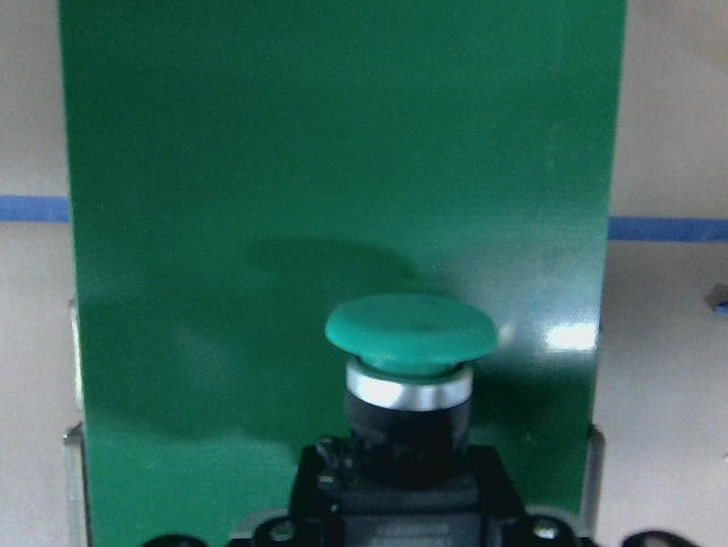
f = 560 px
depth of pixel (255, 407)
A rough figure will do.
16 cm
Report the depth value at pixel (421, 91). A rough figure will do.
15 cm
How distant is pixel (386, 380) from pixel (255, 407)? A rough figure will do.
5 cm
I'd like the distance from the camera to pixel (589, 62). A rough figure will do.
15 cm
